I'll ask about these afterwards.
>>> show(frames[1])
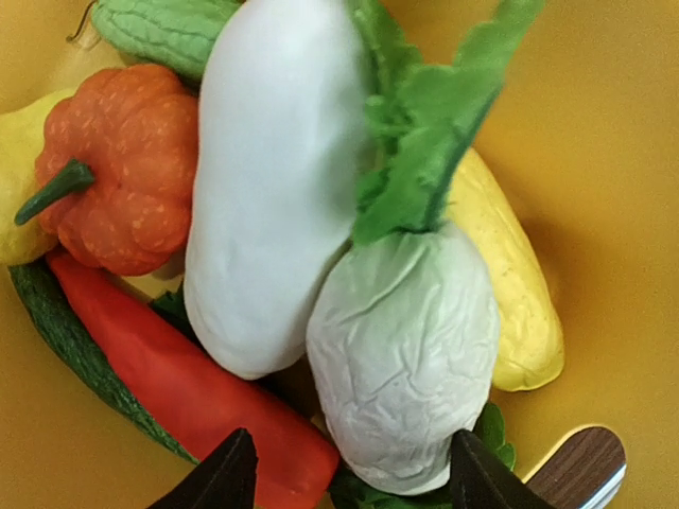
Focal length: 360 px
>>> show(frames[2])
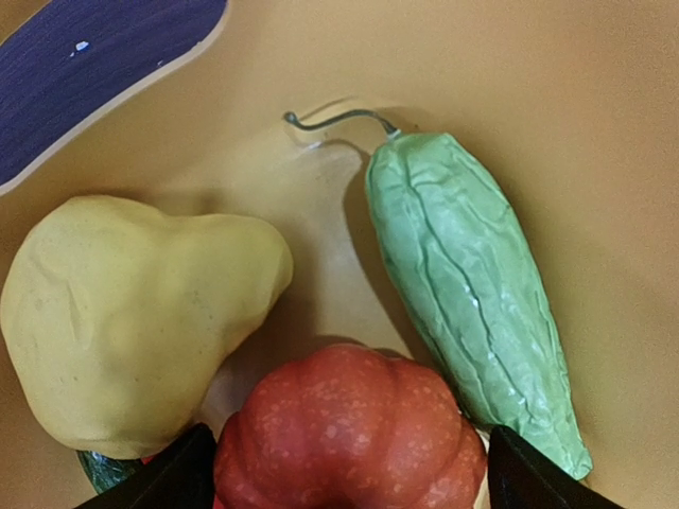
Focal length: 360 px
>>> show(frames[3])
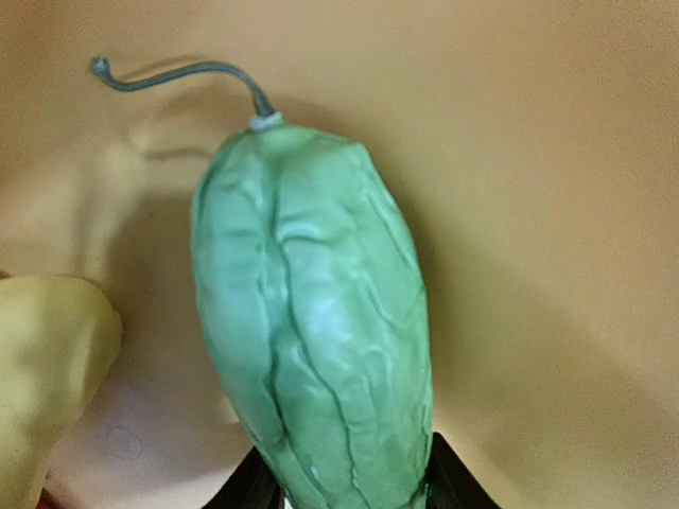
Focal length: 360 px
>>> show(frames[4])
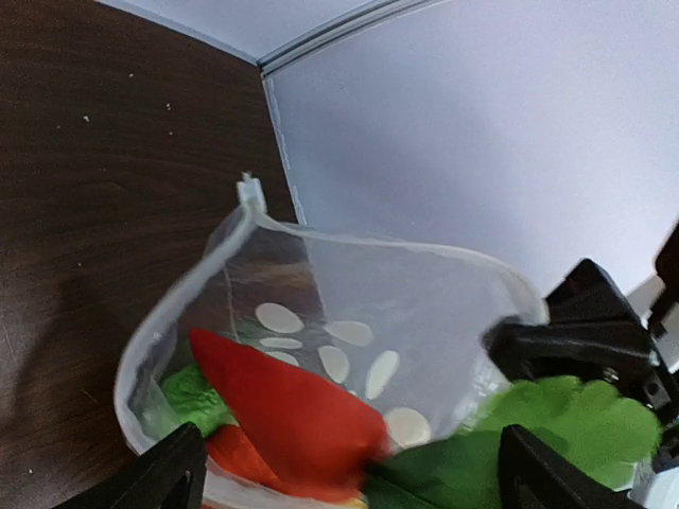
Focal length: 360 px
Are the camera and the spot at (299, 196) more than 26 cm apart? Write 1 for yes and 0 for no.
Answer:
1
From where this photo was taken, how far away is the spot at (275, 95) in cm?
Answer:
58 cm.
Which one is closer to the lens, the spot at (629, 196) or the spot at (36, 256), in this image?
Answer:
The spot at (36, 256).
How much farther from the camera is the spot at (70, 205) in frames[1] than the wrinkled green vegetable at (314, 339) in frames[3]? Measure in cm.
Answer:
3 cm.
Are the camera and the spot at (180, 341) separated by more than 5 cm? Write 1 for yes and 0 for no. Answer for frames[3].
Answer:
1
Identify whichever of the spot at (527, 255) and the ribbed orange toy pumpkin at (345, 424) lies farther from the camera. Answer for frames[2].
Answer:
The spot at (527, 255).
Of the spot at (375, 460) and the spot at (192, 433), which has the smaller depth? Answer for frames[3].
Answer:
The spot at (375, 460).
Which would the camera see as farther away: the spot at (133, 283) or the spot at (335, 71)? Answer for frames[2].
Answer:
The spot at (335, 71).
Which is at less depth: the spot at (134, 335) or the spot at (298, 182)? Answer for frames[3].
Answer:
The spot at (298, 182).
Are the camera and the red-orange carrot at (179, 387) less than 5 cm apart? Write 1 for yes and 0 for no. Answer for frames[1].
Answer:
0
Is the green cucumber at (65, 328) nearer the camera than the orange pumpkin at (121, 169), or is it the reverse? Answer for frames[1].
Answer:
The orange pumpkin.
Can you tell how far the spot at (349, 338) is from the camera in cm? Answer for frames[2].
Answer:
12 cm.
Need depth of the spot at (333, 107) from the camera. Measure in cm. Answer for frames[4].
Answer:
55 cm.
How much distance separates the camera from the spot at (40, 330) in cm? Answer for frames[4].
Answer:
19 cm.
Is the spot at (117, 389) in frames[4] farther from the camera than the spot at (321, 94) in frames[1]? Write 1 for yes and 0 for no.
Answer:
1
